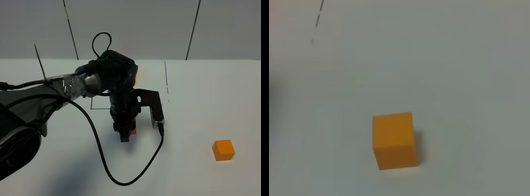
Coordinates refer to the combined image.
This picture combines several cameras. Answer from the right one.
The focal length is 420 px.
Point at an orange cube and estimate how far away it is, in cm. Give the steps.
Location: (394, 141)
Endpoints: (390, 114), (397, 168)
Apparent span = √((397 - 390)² + (168 - 114)²) = 54 px
Physical span ≈ 5.3 cm
Depth = focal length · physical span / apparent span = 420 · 5.3 / 54 = 41.2 cm
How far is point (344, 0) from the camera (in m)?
0.617
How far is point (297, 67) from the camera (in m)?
0.534
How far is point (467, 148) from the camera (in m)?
0.425
